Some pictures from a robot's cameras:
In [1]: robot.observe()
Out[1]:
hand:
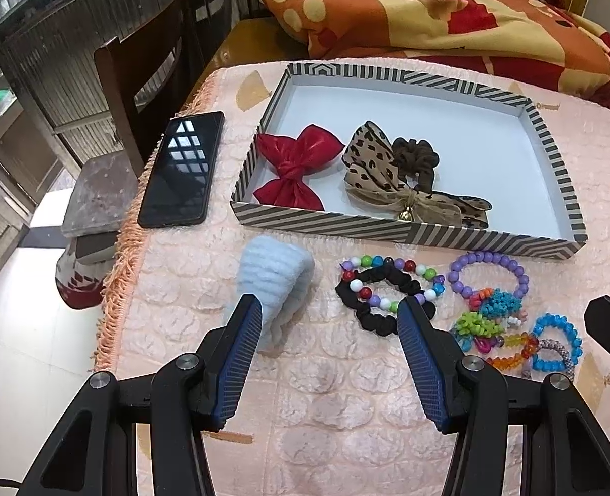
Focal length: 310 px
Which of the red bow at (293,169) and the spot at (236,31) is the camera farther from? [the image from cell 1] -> The spot at (236,31).
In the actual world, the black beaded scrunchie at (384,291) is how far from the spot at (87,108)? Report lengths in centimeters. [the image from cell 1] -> Approx. 106.3cm.
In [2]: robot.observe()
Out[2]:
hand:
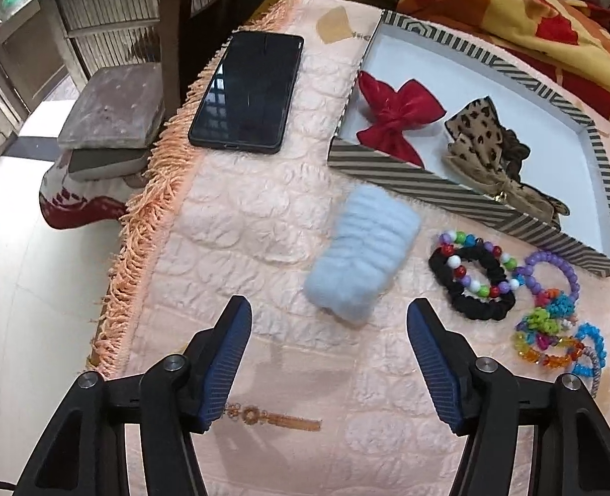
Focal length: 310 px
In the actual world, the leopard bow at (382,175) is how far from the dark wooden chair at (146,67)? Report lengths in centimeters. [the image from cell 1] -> Approx. 39.5cm.
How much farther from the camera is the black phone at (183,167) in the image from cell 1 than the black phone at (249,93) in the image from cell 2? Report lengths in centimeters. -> 6.9cm.
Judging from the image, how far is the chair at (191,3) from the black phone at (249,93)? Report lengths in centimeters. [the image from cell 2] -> Approx. 19.5cm.
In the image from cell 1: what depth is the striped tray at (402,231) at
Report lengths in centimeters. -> Approx. 23.3cm.
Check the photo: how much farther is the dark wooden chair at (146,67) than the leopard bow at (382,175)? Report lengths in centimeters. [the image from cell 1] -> Approx. 12.0cm.
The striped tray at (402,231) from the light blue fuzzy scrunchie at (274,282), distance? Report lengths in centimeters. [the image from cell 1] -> Approx. 10.6cm.
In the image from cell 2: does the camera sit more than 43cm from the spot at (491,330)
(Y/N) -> N.
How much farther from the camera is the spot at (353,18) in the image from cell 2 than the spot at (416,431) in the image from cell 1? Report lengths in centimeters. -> 10.5cm.
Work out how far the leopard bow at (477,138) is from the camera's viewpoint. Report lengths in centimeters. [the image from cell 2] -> Approx. 20.9cm.
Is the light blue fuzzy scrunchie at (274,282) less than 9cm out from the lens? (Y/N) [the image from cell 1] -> N.
